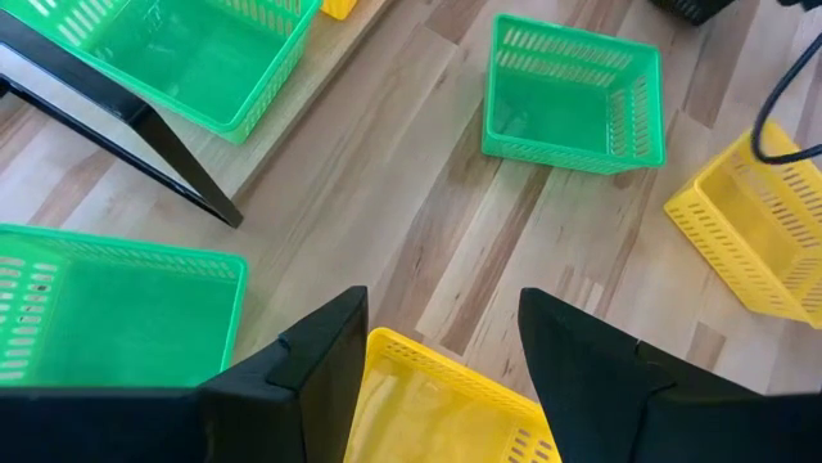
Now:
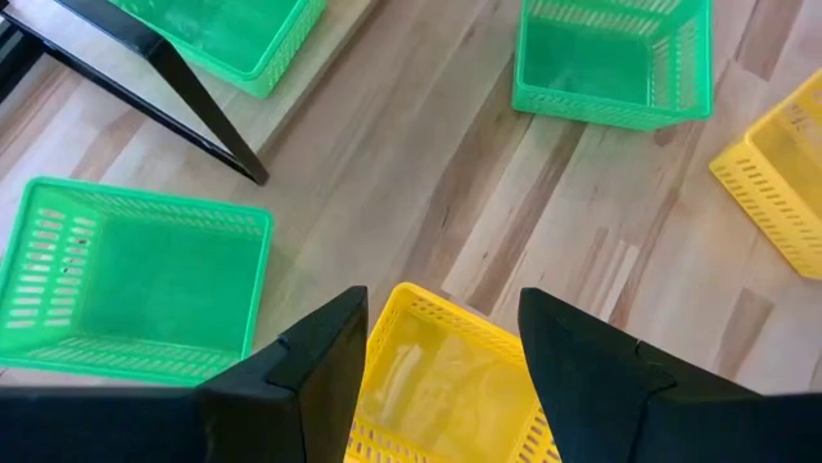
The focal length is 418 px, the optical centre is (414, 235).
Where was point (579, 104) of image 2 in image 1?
[545, 151]
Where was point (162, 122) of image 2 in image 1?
[133, 165]
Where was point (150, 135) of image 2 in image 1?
[120, 176]
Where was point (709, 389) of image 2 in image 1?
on the gripper
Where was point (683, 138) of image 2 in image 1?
[640, 181]
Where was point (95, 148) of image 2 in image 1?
[60, 189]
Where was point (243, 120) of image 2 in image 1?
[218, 165]
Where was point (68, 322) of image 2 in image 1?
[23, 374]
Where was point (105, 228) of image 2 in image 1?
[68, 273]
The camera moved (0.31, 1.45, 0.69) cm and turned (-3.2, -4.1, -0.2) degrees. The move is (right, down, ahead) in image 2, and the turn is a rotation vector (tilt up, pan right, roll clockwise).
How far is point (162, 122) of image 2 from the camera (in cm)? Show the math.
Same point in image 1: (133, 165)
Lens distortion: small
Without the rotation = (133, 165) rotated by (3.2, 4.1, 0.2) degrees = (172, 143)
Shift in y = 143 - 122 = 21 px
Pixels from centre = 143 - 235 = -92 px
Depth = (focal length * move down - pixels from centre * move ahead) / shift = (418 * 1.45 - (-92) * 0.69) / 21 = (606.1 - (-63.48)) / 21 = 669.58 / 21 = 31.9 cm
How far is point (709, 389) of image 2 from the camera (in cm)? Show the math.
Same point in image 1: it moves with the camera, so can't triangulate
Estimated depth ≈ 5.9 cm
